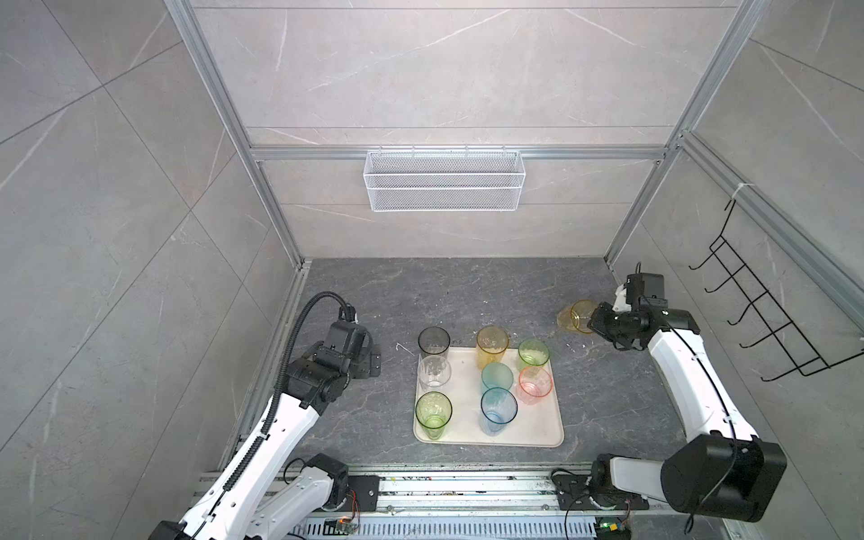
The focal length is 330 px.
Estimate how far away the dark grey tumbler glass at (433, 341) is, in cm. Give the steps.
Real size: about 8.8 cm
Endpoints: (416, 341), (450, 341)
Size in the image = 450 - 416 = 34 px
Distance from the camera = focal length * real size / size in the image = 330 * 8.8 / 34 = 85.4 cm
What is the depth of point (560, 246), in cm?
123.6
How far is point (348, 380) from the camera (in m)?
0.57
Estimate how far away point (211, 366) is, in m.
0.81
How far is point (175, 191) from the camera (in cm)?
70.3
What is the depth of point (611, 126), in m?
0.90
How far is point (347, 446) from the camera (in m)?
0.82
